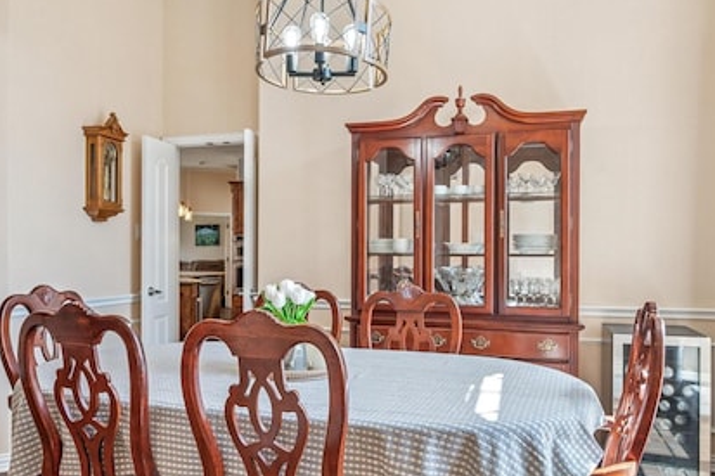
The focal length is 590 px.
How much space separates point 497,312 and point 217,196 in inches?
300

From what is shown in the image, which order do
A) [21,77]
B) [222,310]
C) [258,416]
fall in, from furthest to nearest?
[222,310], [21,77], [258,416]

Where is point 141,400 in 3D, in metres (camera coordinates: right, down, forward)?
(-0.59, 0.45, 1.60)

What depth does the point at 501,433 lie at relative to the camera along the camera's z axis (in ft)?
4.69

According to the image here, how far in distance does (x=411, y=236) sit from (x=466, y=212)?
0.34 metres

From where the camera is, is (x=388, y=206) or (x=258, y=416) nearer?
(x=258, y=416)

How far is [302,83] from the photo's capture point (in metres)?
3.17

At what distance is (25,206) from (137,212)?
0.98 m

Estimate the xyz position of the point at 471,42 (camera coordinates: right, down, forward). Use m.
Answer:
(0.71, -1.20, 3.74)

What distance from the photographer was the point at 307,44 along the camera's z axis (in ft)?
6.82

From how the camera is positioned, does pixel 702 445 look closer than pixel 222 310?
Yes

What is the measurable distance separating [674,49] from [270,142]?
2.50m

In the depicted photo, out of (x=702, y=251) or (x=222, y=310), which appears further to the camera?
(x=222, y=310)

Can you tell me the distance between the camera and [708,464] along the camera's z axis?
2.84 meters

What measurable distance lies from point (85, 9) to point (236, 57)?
1034mm

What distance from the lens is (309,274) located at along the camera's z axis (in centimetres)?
395

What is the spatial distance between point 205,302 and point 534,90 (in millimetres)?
6928

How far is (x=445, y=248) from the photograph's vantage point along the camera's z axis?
3.34m

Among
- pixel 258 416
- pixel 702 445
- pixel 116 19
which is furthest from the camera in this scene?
pixel 116 19

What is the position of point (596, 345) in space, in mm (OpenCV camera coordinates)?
(1404, 633, 3431)

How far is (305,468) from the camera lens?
1.51 metres

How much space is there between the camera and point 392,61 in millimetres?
3856

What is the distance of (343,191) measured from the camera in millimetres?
3906
